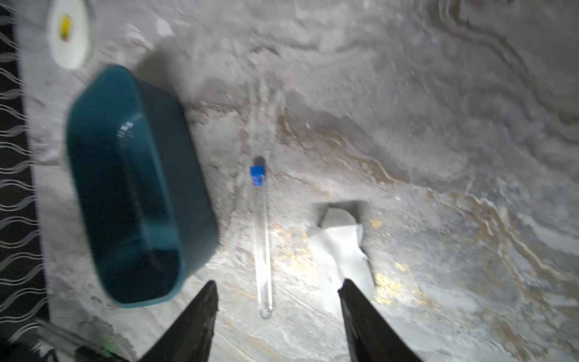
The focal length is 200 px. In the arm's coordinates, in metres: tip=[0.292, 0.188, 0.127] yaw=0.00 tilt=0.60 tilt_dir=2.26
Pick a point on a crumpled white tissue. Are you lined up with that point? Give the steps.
Crumpled white tissue: pixel (340, 250)
Where the gripper would land if lowered vertically: (325, 235)
Error right in the picture ≈ 0.014 m
Error up in the picture ≈ -0.011 m
Picture right, in the arm's axes = (cos(yaw), sin(yaw)) = (cos(0.00), sin(0.00)) = (1.000, 0.000)
Picture up, in the arm's axes = (-sin(yaw), cos(yaw)) = (0.000, 1.000)
Move = error right * picture right + error up * picture up = 0.014 * (1.000, 0.000) + (-0.011) * (0.000, 1.000) = (0.014, -0.011) m
New position = tip + move = (0.292, 0.188) + (0.014, -0.011) = (0.306, 0.177) m
Distance to move = sqrt(0.014^2 + (-0.011)^2) = 0.018 m
Lined up (within 0.02 m)? 0.018 < 0.02, so yes
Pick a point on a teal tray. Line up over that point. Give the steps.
Teal tray: pixel (94, 140)
Where the gripper would land if lowered vertically: (325, 235)
Error right in the picture ≈ -0.313 m
Error up in the picture ≈ 0.092 m
Picture right, in the arm's axes = (cos(yaw), sin(yaw)) = (cos(0.00), sin(0.00)) = (1.000, 0.000)
Picture up, in the arm's axes = (-sin(yaw), cos(yaw)) = (0.000, 1.000)
Move = error right * picture right + error up * picture up = -0.313 * (1.000, 0.000) + 0.092 * (0.000, 1.000) = (-0.313, 0.092) m
New position = tip + move = (0.292, 0.188) + (-0.313, 0.092) = (-0.021, 0.280) m
Distance to move = sqrt((-0.313)^2 + 0.092^2) = 0.326 m
Lined up already (within 0.02 m)? 0.326 >= 0.02, so no
